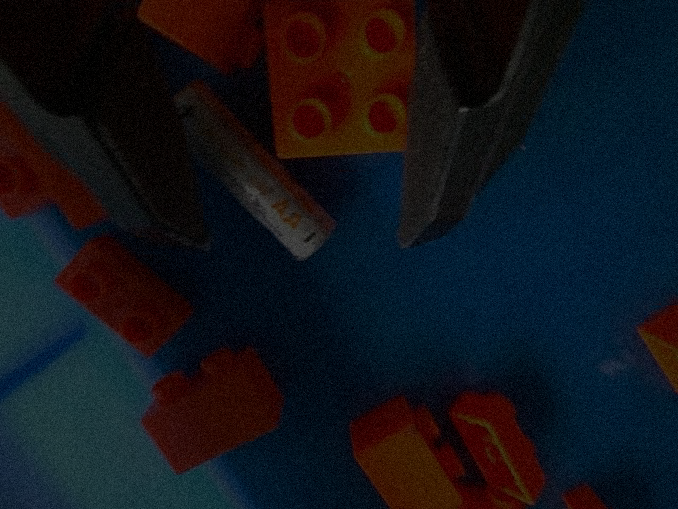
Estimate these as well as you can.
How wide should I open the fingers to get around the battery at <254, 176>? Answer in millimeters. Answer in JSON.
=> {"answer_mm": 14}
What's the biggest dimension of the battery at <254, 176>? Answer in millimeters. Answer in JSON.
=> {"answer_mm": 49}
